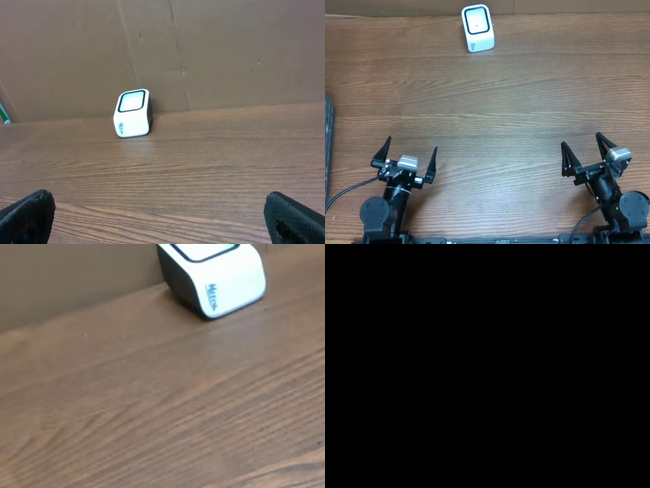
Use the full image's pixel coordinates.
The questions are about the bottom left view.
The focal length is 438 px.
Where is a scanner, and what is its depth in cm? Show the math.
Position in the image: (211, 264)
Edges: (167, 283), (251, 245)
Size in the image = √((251 - 167)² + (283 - 245)²) = 92 px
Actual size ≈ 11.1 cm
Distance = focal length × actual size / size in the image = 438 × 11.1 / 92 = 52.8 cm
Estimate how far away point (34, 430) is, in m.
0.411
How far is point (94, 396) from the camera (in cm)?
43.5
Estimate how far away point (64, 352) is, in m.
0.529
